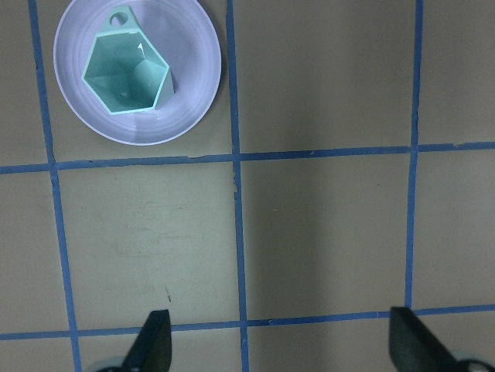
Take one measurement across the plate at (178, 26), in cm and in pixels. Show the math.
True span ≈ 19.7 cm
Opposite edges: (56, 72), (220, 72)
Apparent span = 220 - 56 = 164 px
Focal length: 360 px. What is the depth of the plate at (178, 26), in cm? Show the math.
Depth = focal length × true span / apparent span = 360 × 19.7 / 164 = 43.2 cm
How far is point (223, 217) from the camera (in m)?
0.491
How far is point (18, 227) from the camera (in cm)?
48.3
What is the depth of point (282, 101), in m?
0.468
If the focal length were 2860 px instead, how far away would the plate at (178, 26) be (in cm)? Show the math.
Depth = focal length × true span / apparent span = 2860 × 19.7 / 164 = 343.5 cm
